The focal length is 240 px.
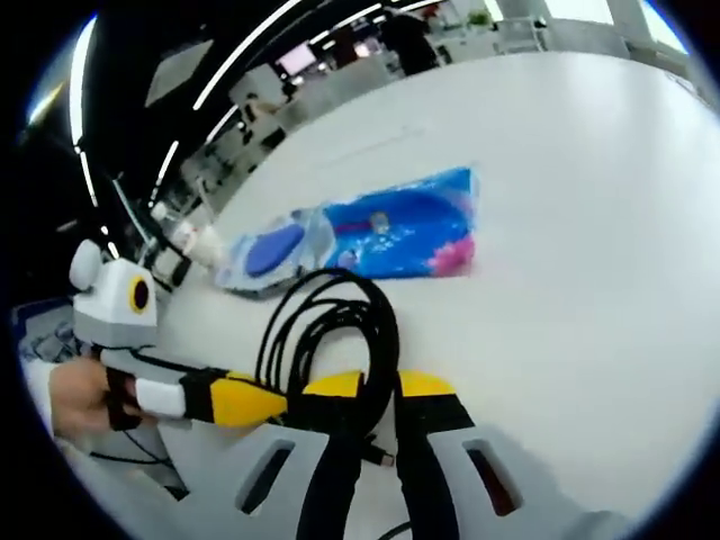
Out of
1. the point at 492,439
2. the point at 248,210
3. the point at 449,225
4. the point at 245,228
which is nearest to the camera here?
the point at 492,439

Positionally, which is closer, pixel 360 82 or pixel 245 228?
pixel 245 228

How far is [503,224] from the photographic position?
0.15m

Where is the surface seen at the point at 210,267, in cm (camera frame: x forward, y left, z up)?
(31.2, 25.4, -0.5)

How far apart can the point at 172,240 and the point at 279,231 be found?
247 mm

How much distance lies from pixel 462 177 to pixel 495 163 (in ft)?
0.26

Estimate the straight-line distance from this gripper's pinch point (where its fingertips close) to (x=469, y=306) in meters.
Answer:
0.06

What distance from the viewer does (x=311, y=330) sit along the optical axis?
16.9cm

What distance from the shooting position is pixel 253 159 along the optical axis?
11.811 feet

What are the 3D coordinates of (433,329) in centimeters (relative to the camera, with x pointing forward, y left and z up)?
(13.6, -3.6, -3.9)

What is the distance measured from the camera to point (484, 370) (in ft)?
0.35

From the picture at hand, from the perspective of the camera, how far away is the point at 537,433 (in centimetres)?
7.1

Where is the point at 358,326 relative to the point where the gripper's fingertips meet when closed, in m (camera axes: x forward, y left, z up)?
(0.020, 0.020, 0.016)

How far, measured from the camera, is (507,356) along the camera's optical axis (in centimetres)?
10.4

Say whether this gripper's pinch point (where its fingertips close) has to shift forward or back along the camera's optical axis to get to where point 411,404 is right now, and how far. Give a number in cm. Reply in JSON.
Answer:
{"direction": "back", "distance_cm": 5.2}

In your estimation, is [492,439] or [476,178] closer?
[492,439]

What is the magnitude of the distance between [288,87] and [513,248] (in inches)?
125.31

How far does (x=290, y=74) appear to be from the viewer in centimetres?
252.5

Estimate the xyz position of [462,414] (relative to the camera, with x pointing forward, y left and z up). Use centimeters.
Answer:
(6.7, -3.1, -5.2)

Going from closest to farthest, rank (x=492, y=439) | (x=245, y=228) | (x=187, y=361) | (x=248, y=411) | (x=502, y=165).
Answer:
1. (x=492, y=439)
2. (x=248, y=411)
3. (x=502, y=165)
4. (x=187, y=361)
5. (x=245, y=228)

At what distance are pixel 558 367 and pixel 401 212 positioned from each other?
0.515 feet

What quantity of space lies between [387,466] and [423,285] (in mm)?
118

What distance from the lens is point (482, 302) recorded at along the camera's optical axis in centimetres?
13.0

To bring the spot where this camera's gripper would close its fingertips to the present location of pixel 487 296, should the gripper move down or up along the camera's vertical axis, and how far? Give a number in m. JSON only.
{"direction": "up", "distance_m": 0.036}

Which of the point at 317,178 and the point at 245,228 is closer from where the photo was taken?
the point at 317,178

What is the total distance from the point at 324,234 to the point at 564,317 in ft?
0.63

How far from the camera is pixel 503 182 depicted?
0.17 m
